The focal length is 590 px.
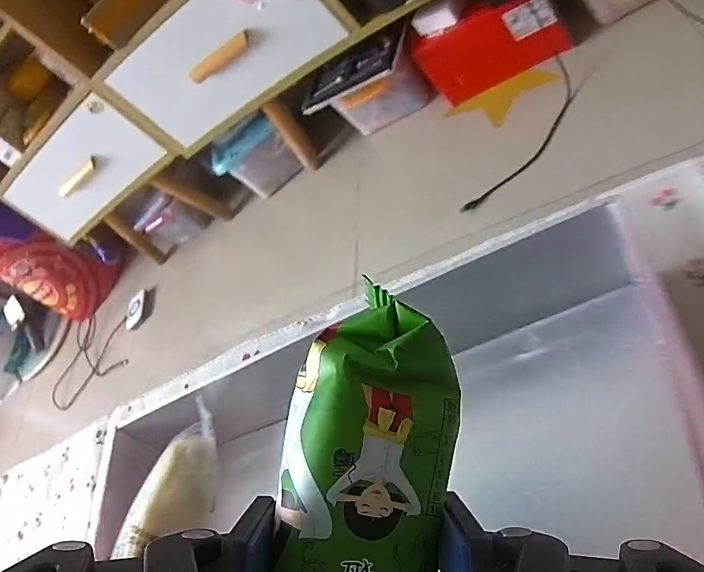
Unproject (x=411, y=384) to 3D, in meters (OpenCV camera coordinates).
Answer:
(0.012, 0.019, 0.115)

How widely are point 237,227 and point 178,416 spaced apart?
89.9cm

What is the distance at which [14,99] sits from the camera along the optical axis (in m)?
1.032

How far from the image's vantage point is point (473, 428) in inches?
8.17

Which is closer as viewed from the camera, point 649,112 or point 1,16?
point 649,112

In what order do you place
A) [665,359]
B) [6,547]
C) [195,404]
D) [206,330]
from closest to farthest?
[665,359]
[195,404]
[6,547]
[206,330]

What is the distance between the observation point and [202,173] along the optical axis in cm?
112.9

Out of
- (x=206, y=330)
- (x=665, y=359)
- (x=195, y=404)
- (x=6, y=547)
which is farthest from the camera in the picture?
(x=206, y=330)

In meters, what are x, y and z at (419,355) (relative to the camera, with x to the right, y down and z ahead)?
(0.014, 0.014, 0.118)

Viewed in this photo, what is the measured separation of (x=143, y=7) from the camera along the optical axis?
0.810 m

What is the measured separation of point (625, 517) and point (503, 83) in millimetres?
819

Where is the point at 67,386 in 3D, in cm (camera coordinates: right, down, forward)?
(-70.0, 22.8, 131.4)

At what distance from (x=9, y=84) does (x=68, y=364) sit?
0.710m

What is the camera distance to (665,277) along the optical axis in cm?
19.3

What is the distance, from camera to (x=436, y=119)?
921 millimetres

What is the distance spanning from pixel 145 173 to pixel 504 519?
3.281 ft

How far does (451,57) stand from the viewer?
0.835 m

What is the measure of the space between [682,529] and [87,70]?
3.293ft

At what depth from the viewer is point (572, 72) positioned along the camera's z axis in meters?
0.782

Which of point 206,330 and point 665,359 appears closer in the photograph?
point 665,359

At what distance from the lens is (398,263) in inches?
31.24

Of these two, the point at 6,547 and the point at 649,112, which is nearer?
the point at 6,547

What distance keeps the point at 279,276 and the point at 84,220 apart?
473mm
